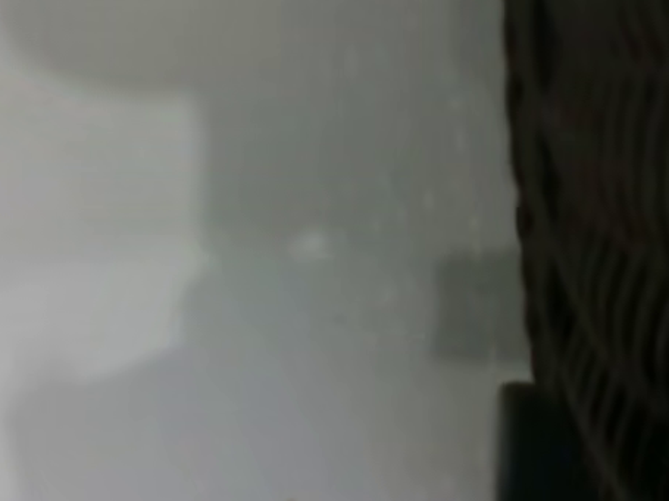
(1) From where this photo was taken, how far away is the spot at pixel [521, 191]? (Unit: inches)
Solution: 6.9 inches
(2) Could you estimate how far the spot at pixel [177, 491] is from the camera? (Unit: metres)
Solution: 0.176 metres
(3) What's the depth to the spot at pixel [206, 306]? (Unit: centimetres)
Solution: 17.0 centimetres
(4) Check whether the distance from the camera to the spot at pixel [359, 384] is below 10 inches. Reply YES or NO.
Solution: YES
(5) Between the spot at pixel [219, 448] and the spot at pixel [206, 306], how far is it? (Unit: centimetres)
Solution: 2.8 centimetres
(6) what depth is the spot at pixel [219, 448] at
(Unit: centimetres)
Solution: 17.5 centimetres
